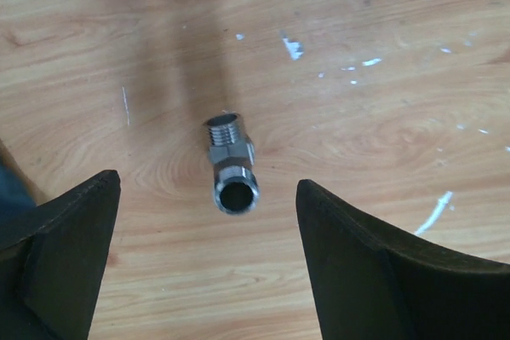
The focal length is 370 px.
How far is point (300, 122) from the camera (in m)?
0.203
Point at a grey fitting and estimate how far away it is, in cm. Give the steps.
Location: (231, 154)
Edges: (213, 166), (253, 161)
Span in pixels = √((253 - 213)² + (166 - 161)²) = 40 px
Physical span ≈ 1.9 cm
Depth = focal length · physical span / span in pixels = 370 · 1.9 / 40 = 17.6 cm
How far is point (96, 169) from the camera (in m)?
0.215
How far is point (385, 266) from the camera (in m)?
0.075
